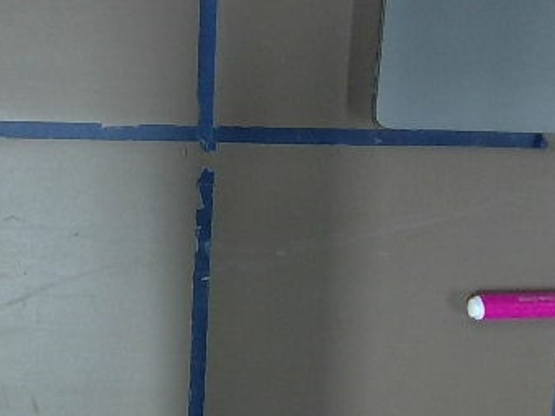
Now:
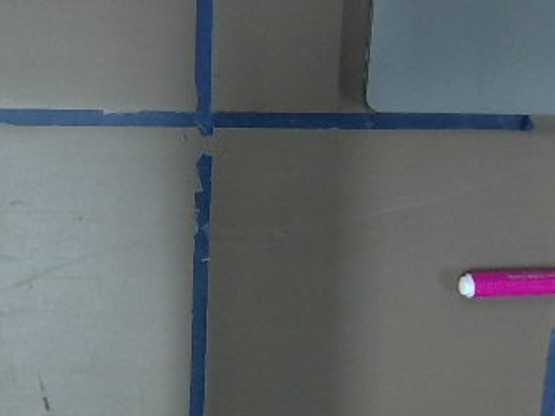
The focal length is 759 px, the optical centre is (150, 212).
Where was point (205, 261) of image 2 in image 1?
[205, 280]
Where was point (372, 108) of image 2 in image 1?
[380, 124]
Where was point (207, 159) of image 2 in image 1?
[209, 175]
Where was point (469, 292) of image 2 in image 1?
[477, 314]
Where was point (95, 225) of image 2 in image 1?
[92, 242]
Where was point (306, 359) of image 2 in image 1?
[309, 381]
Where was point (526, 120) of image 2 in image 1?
[539, 138]
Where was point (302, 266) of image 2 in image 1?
[305, 286]
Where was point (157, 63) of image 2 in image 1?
[158, 75]
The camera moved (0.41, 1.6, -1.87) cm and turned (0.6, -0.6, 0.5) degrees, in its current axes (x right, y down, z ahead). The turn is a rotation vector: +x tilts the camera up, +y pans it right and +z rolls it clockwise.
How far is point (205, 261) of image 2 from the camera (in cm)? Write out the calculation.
Match in image 1: (205, 280)
Lens distortion: small
Corrected for the turn = (205, 280) rotated by (-0.6, 0.6, -0.5) degrees = (214, 288)
Parallax in y = 288 - 261 = 27 px
Pixels from centre = 288 - 212 = 76 px
Depth = (focal length · move down - pixels from centre · move ahead) / parallax = (759 · 1.6 - 76 · (-1.87)) / 27 = (1214.4 - (-142.12)) / 27 = 1356.52 / 27 = 50.2 cm
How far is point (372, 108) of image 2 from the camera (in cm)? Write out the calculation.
Match in image 1: (380, 124)
Lens distortion: small
Corrected for the turn = (380, 124) rotated by (-0.6, 0.6, -0.5) degrees = (388, 130)
Parallax in y = 130 - 108 = 22 px
Pixels from centre = 130 - 212 = -82 px
Depth = (focal length · move down - pixels from centre · move ahead) / parallax = (759 · 1.6 - (-82) · (-1.87)) / 22 = (1214.4 - 153.34) / 22 = 1061.06 / 22 = 48.2 cm
